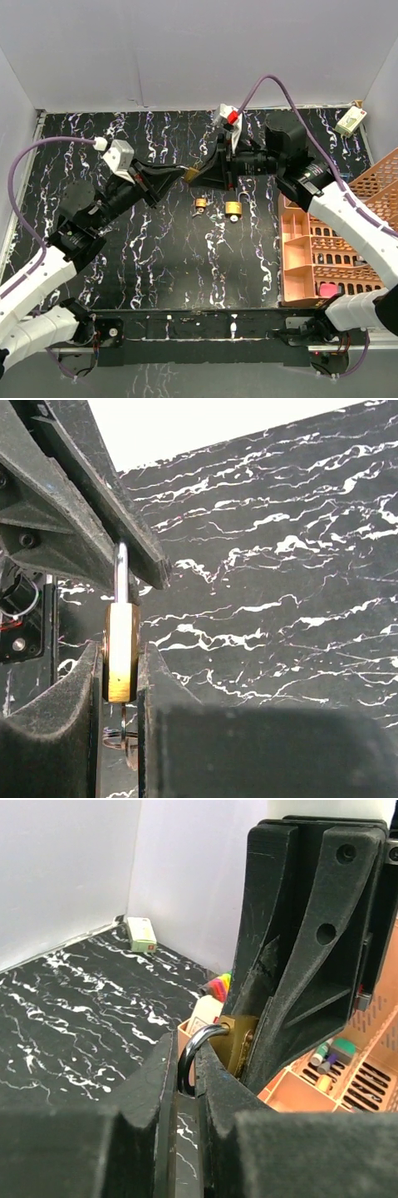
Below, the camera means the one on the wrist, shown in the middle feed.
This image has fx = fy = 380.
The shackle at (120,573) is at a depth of 128 mm.
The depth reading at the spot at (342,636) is 481 mm.
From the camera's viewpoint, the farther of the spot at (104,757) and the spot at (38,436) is the spot at (38,436).
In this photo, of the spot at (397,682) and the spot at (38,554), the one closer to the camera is the spot at (38,554).
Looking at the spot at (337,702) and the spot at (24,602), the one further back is the spot at (24,602).
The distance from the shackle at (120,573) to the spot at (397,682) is 414 mm.
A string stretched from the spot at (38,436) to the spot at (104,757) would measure 121 mm.
